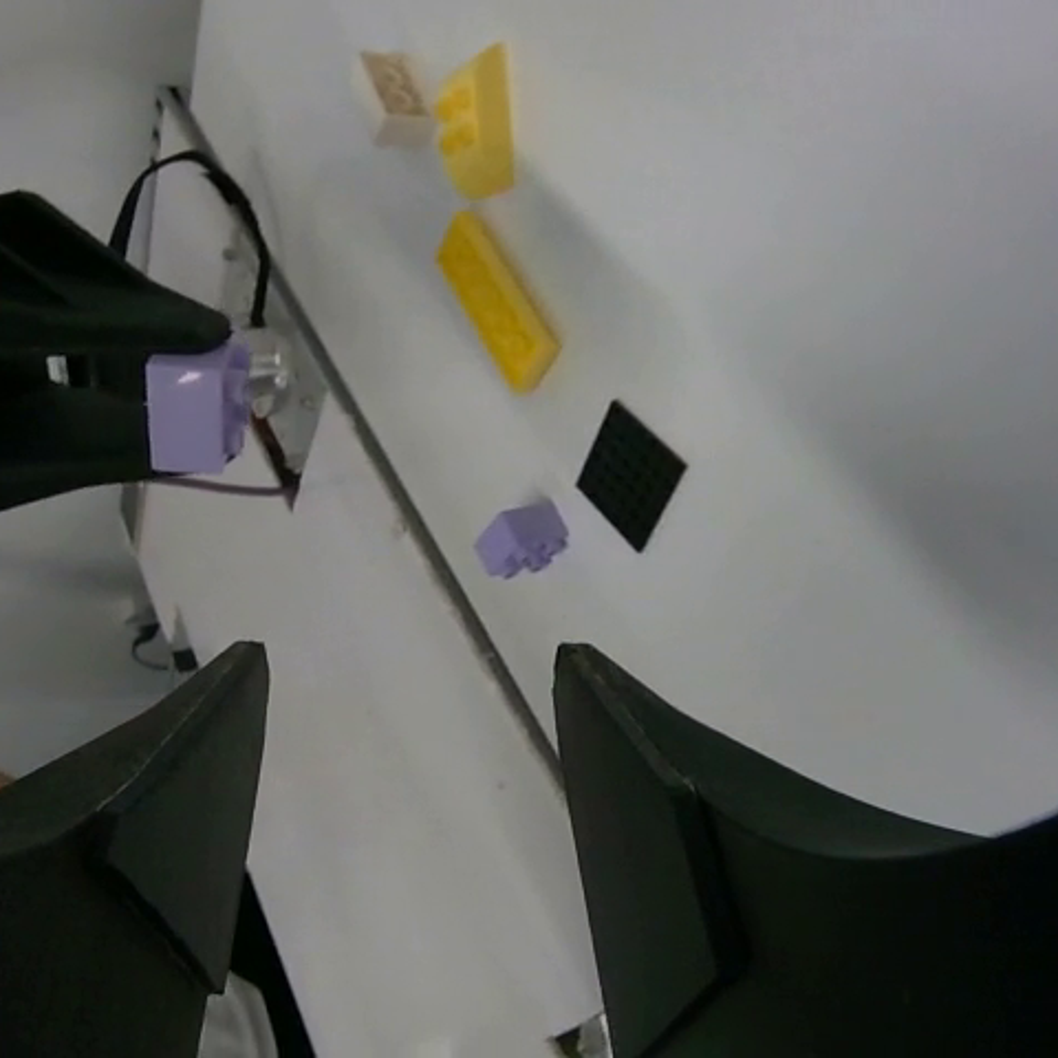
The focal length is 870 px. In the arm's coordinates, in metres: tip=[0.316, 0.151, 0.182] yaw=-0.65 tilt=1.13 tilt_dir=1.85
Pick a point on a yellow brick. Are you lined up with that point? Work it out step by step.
Yellow brick: at (512, 331)
Spot straight below the gripper: (1002, 512)
Gap right in the image ≈ -0.221 m
Gap up in the image ≈ 0.040 m
Image right, in the arm's axes = (cos(yaw), sin(yaw)) = (cos(-0.65), sin(-0.65)) = (0.796, -0.605)
Image up, in the arm's axes = (-sin(yaw), cos(yaw)) = (0.605, 0.796)
Move = gap right × image right + gap up × image up = -0.221 × (0.796, -0.605) + 0.040 × (0.605, 0.796) = (-0.152, 0.166) m
New position = tip + move = (0.316, 0.151) + (-0.152, 0.166) = (0.164, 0.317) m
Distance to move = √((-0.152)² + 0.166²) = 0.225 m
Lined up (within 0.02 m)? 0.225 ≥ 0.02, so no
